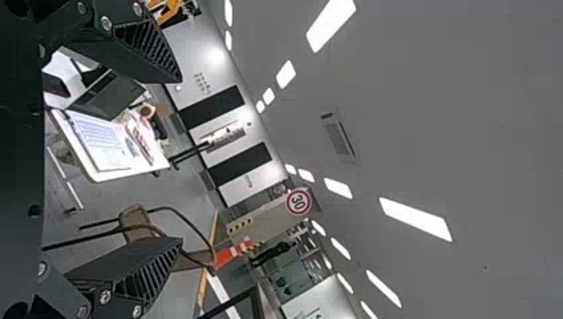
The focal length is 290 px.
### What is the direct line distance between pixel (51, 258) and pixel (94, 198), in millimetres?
837 mm.

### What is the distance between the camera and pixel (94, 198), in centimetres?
235.6 cm.

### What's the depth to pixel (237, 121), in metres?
10.194 m.

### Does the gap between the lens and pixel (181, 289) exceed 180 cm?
Yes.

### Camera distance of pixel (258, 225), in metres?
8.106 m.

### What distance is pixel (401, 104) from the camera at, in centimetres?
268.3 cm.

